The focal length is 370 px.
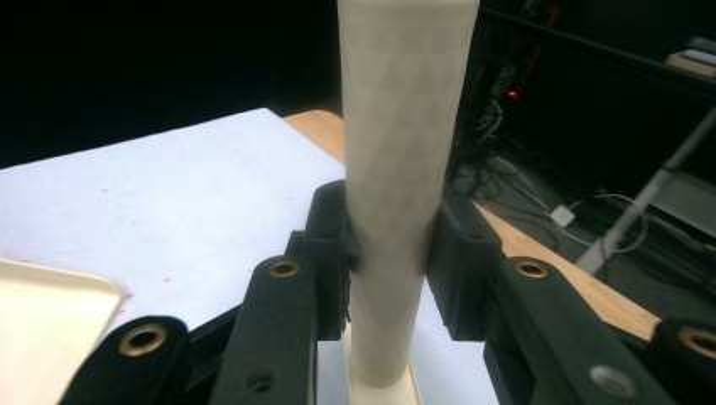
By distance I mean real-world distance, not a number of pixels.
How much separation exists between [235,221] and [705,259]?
1.93 m

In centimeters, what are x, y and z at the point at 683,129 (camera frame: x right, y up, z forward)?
(105.8, 23.8, 118.4)

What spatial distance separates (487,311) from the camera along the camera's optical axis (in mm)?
78

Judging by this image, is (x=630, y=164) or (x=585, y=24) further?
(x=585, y=24)

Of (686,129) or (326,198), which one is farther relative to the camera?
(686,129)

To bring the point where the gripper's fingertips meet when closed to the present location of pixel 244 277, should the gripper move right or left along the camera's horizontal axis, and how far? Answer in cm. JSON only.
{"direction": "left", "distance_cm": 9.0}

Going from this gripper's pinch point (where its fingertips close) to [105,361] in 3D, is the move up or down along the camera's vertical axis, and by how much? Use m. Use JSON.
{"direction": "down", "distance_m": 0.016}

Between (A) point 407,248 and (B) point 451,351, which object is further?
(B) point 451,351

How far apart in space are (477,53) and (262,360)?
4.523 ft

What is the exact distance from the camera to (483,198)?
1.59m

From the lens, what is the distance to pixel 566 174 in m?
1.59

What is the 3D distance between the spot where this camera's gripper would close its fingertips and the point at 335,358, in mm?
146

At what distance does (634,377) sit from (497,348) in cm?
2.8

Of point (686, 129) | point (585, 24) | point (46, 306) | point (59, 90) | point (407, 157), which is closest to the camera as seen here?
point (407, 157)

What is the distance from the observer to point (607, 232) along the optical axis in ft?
4.62

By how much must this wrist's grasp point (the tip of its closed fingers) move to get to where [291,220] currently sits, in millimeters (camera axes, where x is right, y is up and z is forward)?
(-66, -9, 206)

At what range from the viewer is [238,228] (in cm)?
30.0

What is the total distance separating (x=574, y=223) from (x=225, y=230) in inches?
62.89

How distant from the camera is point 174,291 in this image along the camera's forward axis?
0.809ft

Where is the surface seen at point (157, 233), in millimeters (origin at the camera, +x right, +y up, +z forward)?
(-155, -24, 284)

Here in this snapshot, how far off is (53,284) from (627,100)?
1661 millimetres

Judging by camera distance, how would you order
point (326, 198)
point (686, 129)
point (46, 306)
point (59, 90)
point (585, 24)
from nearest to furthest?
point (326, 198), point (46, 306), point (59, 90), point (686, 129), point (585, 24)

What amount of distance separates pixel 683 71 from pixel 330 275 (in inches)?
37.00

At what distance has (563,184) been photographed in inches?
63.68

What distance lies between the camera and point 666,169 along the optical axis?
1.19 metres

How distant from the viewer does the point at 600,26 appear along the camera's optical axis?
58.74 inches

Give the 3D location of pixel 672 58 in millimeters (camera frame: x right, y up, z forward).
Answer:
(708, 324, 819)
